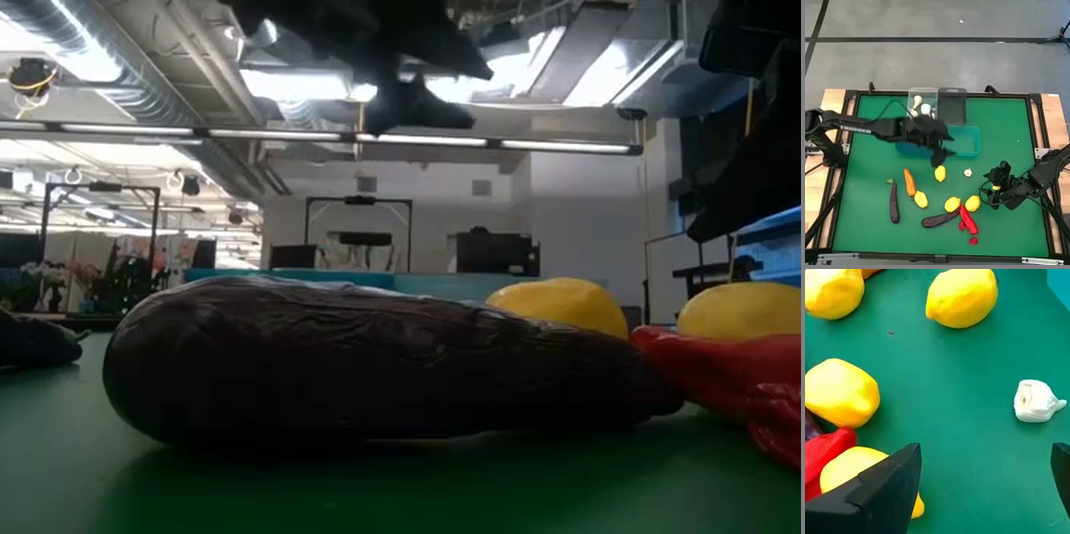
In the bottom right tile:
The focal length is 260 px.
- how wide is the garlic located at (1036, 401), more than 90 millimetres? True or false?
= false
